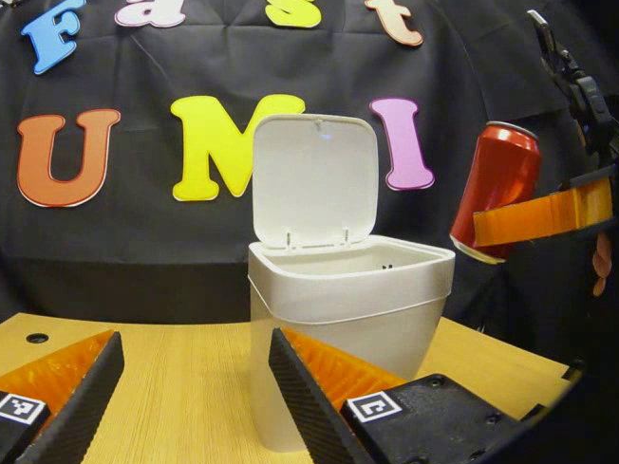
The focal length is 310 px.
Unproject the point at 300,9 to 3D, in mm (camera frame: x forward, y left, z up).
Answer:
(705, -51, 760)

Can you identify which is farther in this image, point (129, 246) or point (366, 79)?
point (366, 79)

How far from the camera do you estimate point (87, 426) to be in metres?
0.064

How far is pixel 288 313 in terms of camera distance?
0.733ft

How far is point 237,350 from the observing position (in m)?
0.530

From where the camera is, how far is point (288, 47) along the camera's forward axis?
0.710 meters

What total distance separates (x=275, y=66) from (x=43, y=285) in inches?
35.15

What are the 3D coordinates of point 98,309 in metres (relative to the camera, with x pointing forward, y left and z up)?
(0.574, 0.482, -0.230)

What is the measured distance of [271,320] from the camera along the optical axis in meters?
0.247

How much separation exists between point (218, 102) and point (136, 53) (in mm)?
282

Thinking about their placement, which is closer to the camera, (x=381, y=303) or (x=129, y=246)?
(x=381, y=303)

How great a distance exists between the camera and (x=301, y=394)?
0.340 feet

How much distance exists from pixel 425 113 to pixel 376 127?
202mm

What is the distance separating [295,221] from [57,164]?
0.599 meters

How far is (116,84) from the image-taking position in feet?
1.820

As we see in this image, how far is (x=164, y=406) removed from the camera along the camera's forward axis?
1.070ft

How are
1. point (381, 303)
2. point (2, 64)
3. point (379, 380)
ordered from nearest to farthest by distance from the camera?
1. point (379, 380)
2. point (381, 303)
3. point (2, 64)

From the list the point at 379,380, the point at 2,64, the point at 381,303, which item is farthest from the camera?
the point at 2,64

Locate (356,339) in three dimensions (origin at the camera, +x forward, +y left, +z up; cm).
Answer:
(24.8, -4.7, -10.3)

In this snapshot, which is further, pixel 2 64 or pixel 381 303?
pixel 2 64

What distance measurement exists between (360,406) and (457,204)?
2.805ft

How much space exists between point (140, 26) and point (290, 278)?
2.794ft

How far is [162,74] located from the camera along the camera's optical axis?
595 mm
